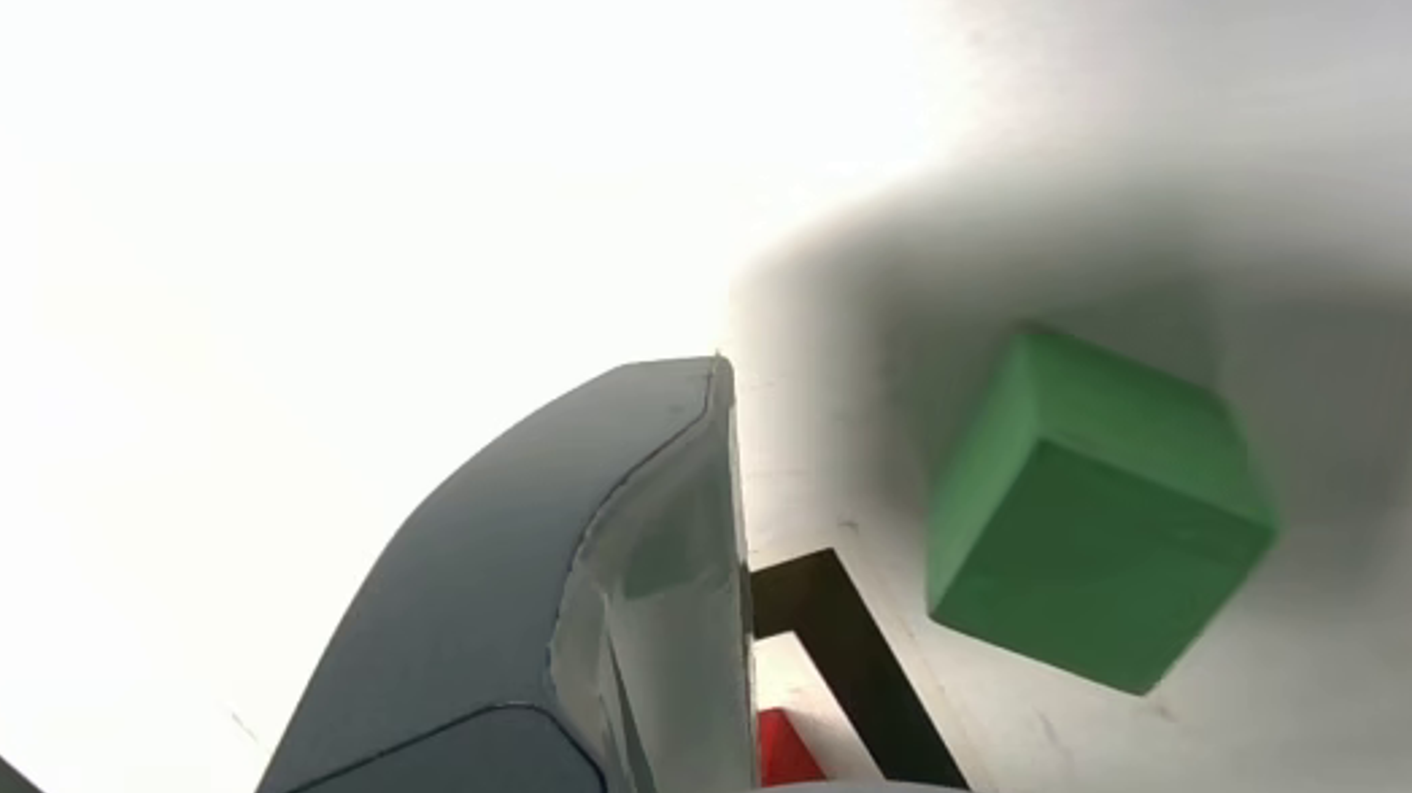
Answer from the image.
Input: The green cube at (1102, 511) would fall on which page of a book spread, left or right, if the image is printed as-is?
Options: left | right
Output: right
Input: If the goal is to get the green cube at (1102, 511) farther from the photo's vertical midline, should I tap its left or right side?
Options: right | left
Output: left
